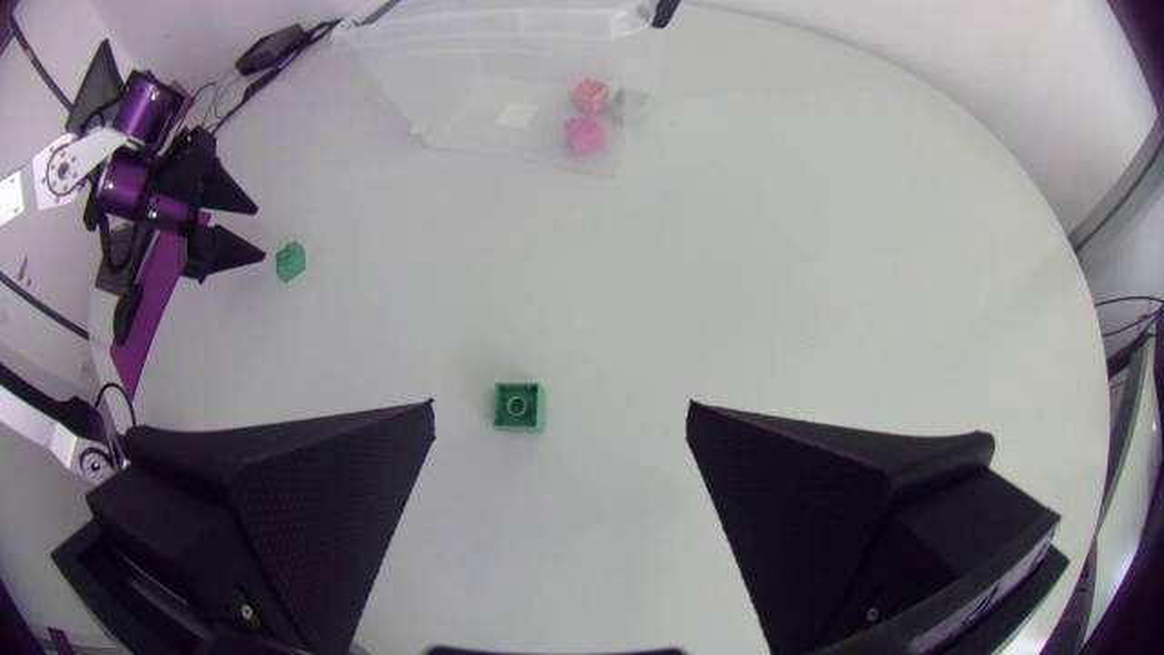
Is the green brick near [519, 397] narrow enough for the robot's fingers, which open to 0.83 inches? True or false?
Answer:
False.
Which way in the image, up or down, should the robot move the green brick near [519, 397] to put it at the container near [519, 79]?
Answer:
Up.
